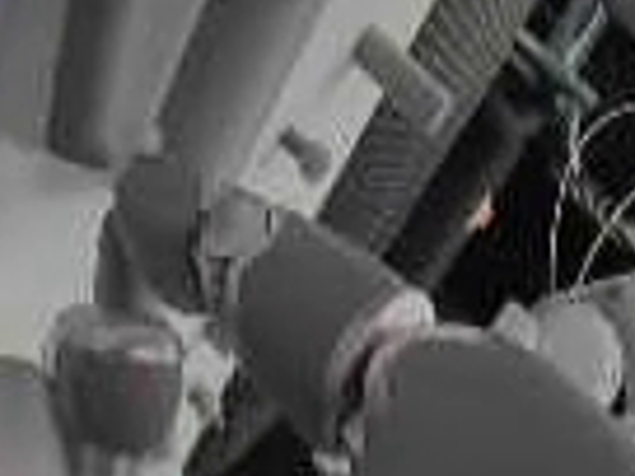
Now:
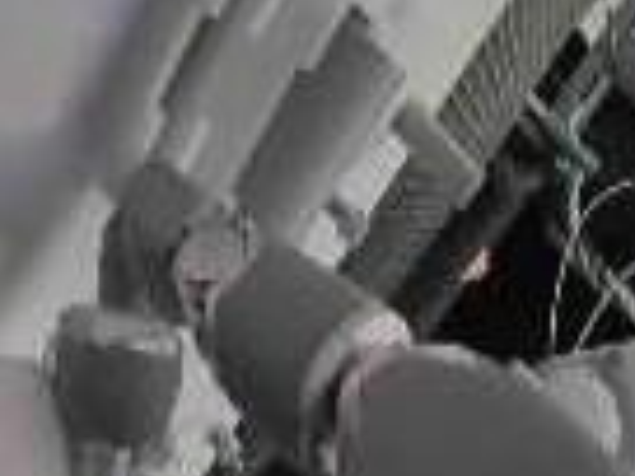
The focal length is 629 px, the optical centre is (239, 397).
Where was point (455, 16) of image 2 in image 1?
out of view
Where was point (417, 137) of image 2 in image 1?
[386, 71]
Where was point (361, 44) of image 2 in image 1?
out of view
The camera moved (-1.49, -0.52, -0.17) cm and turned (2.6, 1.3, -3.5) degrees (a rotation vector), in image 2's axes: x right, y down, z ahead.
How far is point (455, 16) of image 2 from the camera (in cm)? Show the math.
Same point in image 1: out of view, so can't triangulate
Depth ≈ 25.4 cm
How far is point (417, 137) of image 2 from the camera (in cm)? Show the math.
Same point in image 1: (386, 71)
Lens distortion: too large to triangulate
Depth ≈ 24.7 cm
